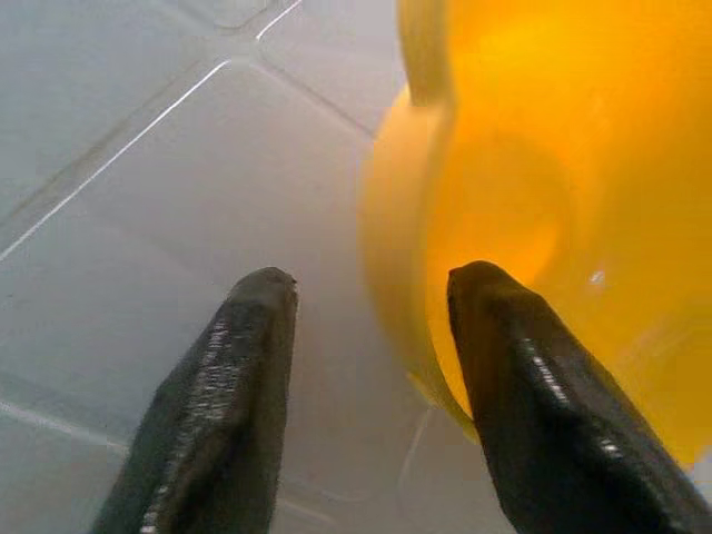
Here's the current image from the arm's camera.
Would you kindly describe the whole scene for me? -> Two dark gripper fingers reach in from the bottom of the photo, with one on either side of the rim of a smooth, hollow yellow object. The object rests on a grey surface marked with lines and raised edges, and the close-up view is slightly blurry.
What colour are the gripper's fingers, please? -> The gripper's fingers are black.
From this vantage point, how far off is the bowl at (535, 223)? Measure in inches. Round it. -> 5 inches.
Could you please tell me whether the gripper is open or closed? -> The gripper is open, with a clear gap between its two fingers.
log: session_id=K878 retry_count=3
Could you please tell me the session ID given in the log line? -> The session ID in the log line is K878.
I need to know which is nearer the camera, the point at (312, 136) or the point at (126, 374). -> The point at (126, 374).
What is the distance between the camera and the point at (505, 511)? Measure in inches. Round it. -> 3 inches.
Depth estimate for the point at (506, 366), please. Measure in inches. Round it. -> 3 inches.
